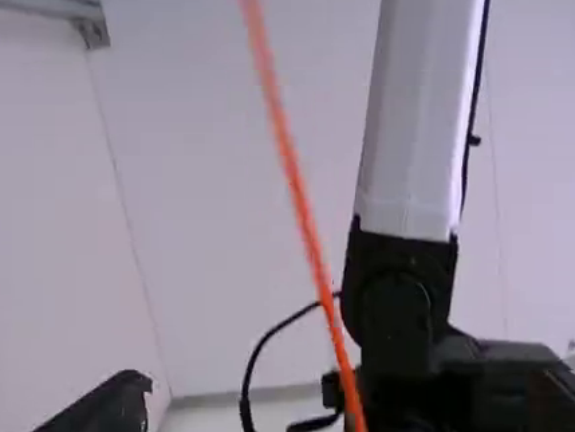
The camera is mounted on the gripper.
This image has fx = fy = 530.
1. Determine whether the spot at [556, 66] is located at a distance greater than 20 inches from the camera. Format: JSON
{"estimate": true}
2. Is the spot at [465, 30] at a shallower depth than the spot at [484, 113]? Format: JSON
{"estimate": true}
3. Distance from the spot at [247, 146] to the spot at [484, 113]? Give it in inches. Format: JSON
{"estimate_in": 14.6}
